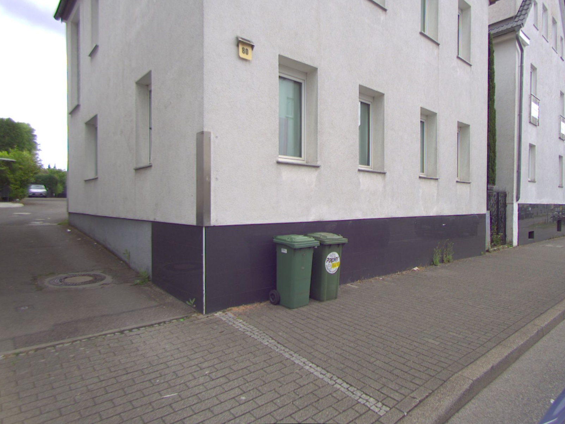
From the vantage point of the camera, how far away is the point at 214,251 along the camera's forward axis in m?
4.41

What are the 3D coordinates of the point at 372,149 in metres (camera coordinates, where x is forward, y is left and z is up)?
(6.84, -1.78, 1.19)

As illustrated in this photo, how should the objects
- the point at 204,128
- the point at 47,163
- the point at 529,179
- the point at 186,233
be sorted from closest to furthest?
the point at 204,128 → the point at 186,233 → the point at 529,179 → the point at 47,163

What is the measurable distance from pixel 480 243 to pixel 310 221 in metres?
6.55

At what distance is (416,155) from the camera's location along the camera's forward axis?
7358 mm

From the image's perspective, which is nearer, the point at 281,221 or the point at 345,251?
the point at 281,221

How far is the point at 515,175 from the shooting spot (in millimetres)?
11743

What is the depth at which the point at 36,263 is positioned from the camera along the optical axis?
6492 mm

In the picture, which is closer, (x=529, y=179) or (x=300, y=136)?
(x=300, y=136)

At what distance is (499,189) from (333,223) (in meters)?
9.39

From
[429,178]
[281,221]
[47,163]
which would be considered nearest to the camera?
[281,221]

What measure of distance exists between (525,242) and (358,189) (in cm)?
982

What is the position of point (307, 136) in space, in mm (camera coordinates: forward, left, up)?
(5742, -408, 1202)

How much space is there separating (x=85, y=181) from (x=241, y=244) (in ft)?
22.6

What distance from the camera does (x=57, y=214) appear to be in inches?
645

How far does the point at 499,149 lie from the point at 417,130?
22.3ft

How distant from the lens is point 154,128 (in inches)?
221

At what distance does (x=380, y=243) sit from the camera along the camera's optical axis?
6602 mm

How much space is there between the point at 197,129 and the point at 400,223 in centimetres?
450

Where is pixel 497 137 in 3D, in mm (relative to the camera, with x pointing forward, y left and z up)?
(11196, -7103, 2361)

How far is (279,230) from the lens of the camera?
5.05m

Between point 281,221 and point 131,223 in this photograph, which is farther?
point 131,223

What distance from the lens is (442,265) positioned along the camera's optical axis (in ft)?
25.4
